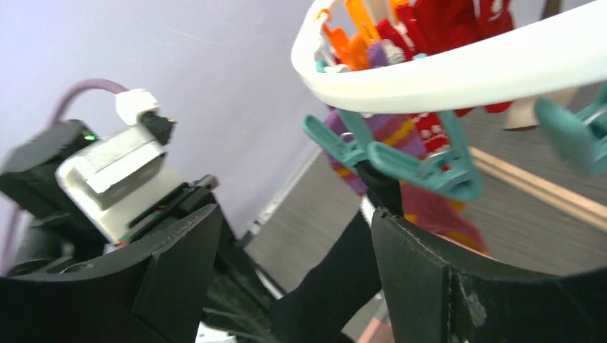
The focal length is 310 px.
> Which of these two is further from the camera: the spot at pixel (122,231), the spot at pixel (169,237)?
The spot at pixel (122,231) is deeper.
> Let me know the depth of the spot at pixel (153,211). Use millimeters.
The camera is 204 mm from the spot at pixel (153,211).
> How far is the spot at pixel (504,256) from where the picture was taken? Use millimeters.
I'd estimate 445 mm.
